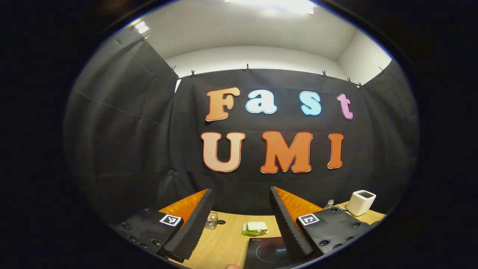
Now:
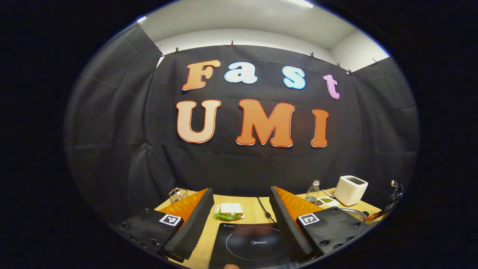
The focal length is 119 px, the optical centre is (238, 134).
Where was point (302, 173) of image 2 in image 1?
[319, 193]
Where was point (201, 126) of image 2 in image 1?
[227, 157]
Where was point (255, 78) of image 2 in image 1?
[275, 108]
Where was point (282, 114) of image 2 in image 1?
[302, 143]
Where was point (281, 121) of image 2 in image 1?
[300, 150]
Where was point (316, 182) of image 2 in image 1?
[331, 201]
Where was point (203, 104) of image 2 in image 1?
[228, 136]
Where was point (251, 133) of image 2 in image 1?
[274, 162]
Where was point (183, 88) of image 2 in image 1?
[206, 119]
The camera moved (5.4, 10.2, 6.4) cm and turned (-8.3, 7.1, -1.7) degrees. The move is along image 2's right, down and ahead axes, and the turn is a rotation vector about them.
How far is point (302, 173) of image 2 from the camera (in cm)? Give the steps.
Same point in image 1: (319, 193)
Lens distortion: too large to triangulate
Depth ≈ 66.5 cm
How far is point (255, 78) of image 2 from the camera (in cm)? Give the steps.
Same point in image 1: (275, 108)
Lens distortion: too large to triangulate
Depth ≈ 69.0 cm
